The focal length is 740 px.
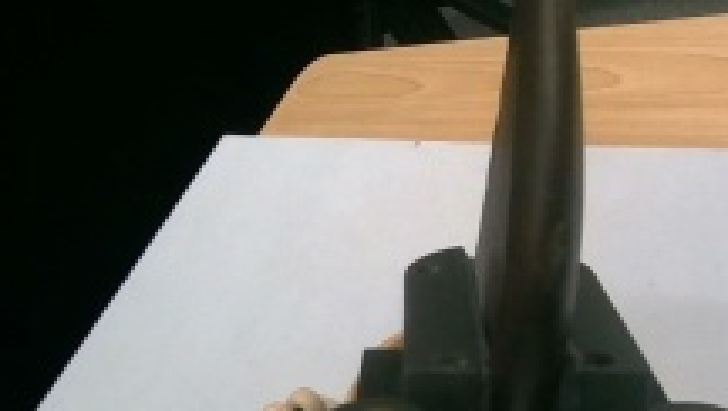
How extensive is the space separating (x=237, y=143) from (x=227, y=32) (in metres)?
0.808

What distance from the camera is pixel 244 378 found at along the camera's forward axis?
0.372 meters

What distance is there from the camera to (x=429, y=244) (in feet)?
1.150

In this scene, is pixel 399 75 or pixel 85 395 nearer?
pixel 85 395

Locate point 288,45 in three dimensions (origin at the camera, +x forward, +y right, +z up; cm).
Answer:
(137.7, -13.4, 28.7)

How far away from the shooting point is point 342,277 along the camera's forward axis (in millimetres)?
374

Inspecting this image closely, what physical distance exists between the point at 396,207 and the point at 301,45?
1.067 meters

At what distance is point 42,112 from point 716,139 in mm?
996

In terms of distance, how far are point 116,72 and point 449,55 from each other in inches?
31.92

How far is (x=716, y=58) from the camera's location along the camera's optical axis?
1.111 ft

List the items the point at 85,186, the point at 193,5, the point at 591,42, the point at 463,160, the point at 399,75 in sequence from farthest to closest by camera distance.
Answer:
1. the point at 193,5
2. the point at 85,186
3. the point at 399,75
4. the point at 591,42
5. the point at 463,160

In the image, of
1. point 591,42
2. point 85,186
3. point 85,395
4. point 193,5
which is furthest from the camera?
point 193,5

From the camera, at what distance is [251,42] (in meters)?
1.322

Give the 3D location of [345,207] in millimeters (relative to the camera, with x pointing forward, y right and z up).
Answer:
(410, -9, -2)

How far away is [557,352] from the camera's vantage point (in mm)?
78

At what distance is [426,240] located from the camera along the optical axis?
35.5cm

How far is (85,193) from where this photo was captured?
44.83 inches

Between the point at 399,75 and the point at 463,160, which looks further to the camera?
the point at 399,75

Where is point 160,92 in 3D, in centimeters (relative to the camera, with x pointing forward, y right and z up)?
(121.1, -31.9, 17.5)

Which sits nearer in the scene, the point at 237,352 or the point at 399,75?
the point at 237,352

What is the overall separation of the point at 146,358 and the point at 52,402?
0.279 feet

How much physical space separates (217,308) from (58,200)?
0.780 m

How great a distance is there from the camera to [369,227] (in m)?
0.387
